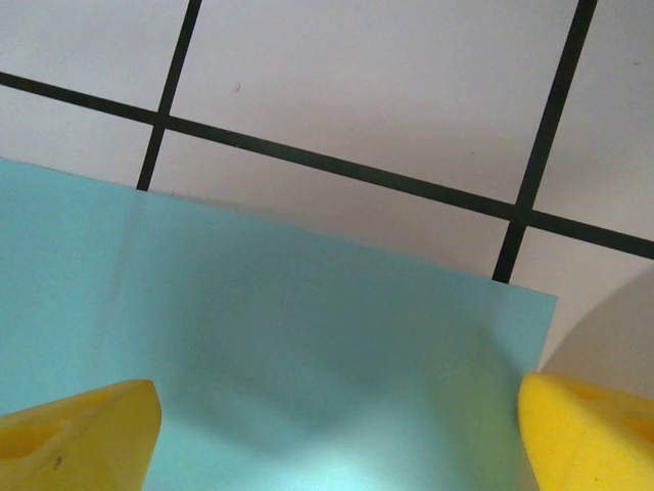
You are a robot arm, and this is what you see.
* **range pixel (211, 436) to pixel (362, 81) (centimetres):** 10.3
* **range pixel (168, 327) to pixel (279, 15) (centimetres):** 9.1
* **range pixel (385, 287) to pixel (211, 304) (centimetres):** 4.8
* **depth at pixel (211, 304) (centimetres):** 11.1
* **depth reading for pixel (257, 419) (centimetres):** 10.7
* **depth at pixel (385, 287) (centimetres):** 10.1
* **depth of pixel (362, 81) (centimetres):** 10.3
